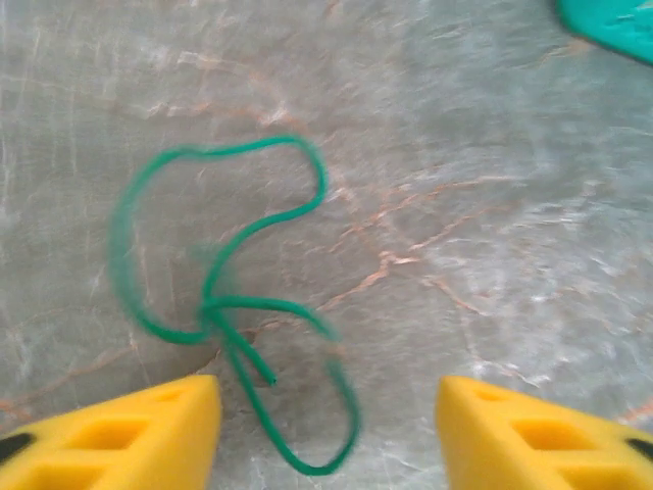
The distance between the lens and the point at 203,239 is one hundred thirty-three millimetres.
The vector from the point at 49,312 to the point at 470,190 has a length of one hundred fifty-four millimetres.
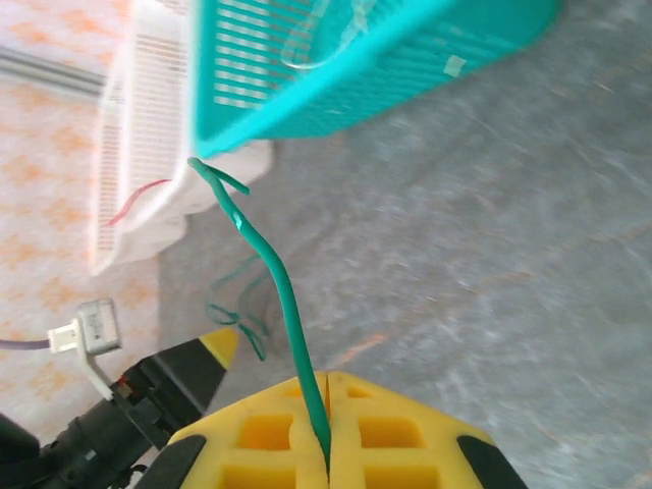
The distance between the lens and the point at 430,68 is two hundred nine millimetres.
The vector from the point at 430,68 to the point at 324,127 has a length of one hundred five millimetres.
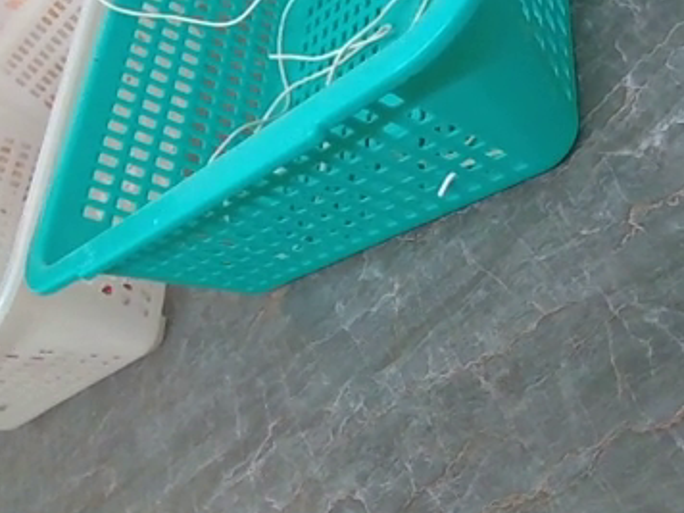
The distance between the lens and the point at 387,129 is two hundred thirty-eight millimetres.
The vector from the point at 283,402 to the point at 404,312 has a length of seventy-seven millimetres.
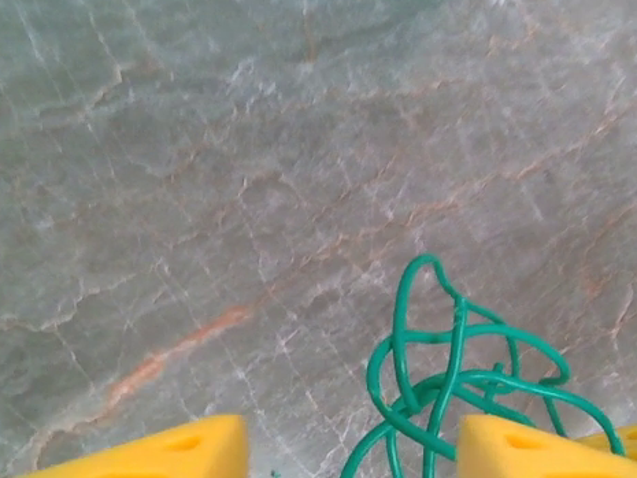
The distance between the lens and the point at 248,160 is two hundred eight millimetres.
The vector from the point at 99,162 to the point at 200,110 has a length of forty-two millimetres.
